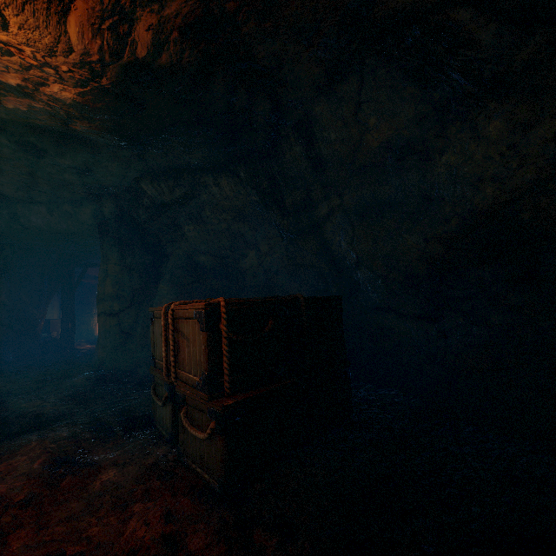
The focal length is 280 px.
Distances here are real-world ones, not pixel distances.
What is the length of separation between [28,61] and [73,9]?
2.76 feet

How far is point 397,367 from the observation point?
495 cm

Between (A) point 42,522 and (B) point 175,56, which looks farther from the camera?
(B) point 175,56

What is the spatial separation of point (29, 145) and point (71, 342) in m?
10.6

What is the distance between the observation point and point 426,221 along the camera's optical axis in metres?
4.36

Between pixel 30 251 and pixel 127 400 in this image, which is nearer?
pixel 127 400

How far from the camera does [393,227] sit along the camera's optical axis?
5000 millimetres

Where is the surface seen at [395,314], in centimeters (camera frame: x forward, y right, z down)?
(552, 234, 73)

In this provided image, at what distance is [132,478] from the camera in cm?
276

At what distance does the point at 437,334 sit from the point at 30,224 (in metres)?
11.7

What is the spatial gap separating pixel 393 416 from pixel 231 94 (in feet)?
18.1

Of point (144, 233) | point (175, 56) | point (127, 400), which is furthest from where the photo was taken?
point (144, 233)

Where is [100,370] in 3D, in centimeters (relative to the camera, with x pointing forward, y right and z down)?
(799, -511, 266)

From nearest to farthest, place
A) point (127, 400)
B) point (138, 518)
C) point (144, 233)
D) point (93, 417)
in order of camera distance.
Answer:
point (138, 518) < point (93, 417) < point (127, 400) < point (144, 233)

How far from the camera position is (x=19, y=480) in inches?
107

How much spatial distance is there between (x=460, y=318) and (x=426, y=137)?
275 centimetres

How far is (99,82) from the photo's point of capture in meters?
3.35

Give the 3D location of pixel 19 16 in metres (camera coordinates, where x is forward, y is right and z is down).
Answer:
(2.61, -2.42, -2.45)

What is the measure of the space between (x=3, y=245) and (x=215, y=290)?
335 inches

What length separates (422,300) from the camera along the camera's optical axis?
4.72m

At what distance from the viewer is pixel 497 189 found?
131 inches

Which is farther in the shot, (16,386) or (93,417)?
(16,386)

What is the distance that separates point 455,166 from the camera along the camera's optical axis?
388 centimetres
